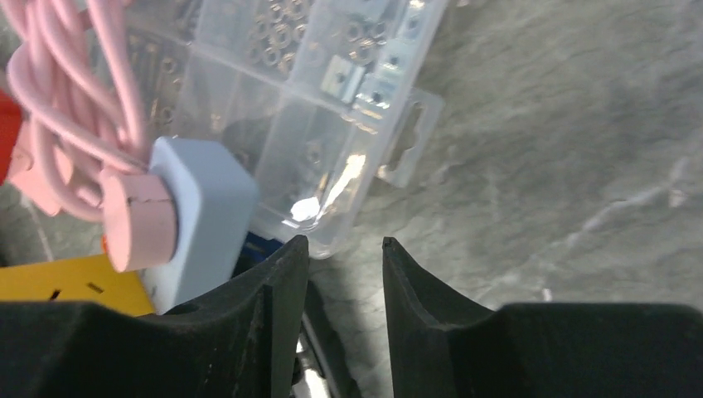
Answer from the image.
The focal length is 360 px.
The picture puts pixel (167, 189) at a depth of 13.6 cm.
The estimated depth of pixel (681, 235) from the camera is 16.5 cm.
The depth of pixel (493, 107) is 17.7 cm.
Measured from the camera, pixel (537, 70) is 16.9 cm away.
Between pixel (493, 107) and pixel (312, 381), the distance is 17.7 cm.
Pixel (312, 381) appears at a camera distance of 20.3 cm.
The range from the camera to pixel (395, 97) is 18.8 cm.
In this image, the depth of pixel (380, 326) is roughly 21.4 cm.
